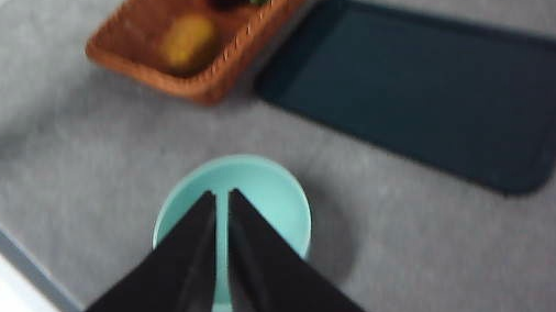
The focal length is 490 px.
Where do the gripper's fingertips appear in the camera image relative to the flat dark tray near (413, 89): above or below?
Below
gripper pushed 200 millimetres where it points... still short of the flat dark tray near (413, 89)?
Yep
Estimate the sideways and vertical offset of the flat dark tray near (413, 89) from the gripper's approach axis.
0.176 metres to the right / 0.093 metres down
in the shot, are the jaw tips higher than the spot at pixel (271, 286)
Yep
